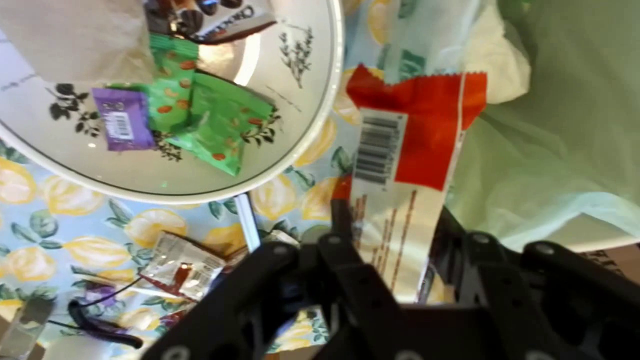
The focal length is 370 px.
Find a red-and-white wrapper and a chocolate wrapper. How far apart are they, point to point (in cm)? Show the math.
Red-and-white wrapper: at (430, 130), depth ≈ 13.6 cm
Chocolate wrapper: at (240, 19), depth ≈ 33.0 cm
Difference across the image ≈ 17.0 cm
Depth difference = 33.0 − 13.6 = 19.4 cm
Total distance = √(difference across the image² + depth difference²) = √(17.0² + 19.4²) = 25.8 cm
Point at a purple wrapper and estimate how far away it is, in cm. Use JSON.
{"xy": [119, 119], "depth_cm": 36.9}
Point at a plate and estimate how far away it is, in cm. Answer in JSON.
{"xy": [60, 155], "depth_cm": 36.8}
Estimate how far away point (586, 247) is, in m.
0.251
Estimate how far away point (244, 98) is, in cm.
38.7
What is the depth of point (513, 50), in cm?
29.0
